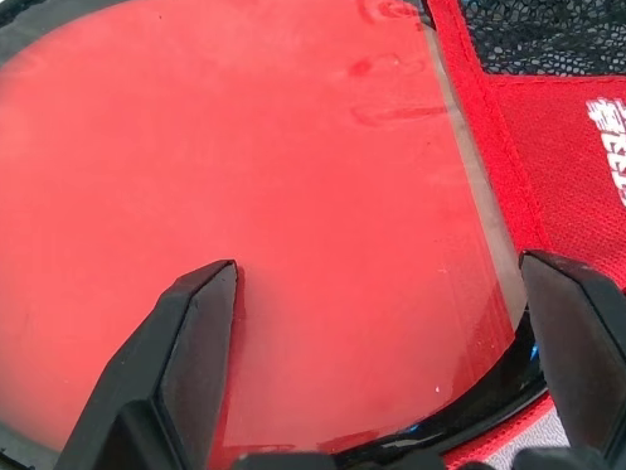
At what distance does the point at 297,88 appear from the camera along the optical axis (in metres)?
0.162

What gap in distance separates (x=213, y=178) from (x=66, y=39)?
68 millimetres

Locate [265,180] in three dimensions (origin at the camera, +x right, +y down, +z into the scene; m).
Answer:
(-0.014, -0.016, 0.148)

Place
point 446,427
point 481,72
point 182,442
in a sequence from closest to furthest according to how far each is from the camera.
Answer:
point 182,442 → point 446,427 → point 481,72

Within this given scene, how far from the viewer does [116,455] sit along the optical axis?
0.072m

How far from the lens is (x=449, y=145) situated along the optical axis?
15.3cm

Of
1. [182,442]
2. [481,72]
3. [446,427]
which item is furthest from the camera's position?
[481,72]

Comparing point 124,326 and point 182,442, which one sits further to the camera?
point 124,326

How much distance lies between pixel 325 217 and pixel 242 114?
44mm

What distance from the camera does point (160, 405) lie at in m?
0.079

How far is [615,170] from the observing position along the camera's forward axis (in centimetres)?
14.2

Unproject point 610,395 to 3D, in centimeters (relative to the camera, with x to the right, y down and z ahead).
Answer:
(4.8, 2.6, 7.7)

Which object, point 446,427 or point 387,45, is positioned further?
point 387,45

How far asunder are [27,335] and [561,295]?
0.124m

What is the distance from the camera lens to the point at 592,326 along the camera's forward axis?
0.084m

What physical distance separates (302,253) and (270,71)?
6.5 centimetres

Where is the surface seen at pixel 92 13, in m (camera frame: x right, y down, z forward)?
(-0.071, -0.072, 0.168)

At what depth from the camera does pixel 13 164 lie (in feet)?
0.477

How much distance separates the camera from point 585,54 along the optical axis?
164 millimetres

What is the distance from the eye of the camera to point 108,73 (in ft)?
0.527

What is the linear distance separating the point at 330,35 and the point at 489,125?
2.40 inches

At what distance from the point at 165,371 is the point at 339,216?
0.243 ft

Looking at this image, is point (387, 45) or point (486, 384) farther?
point (387, 45)
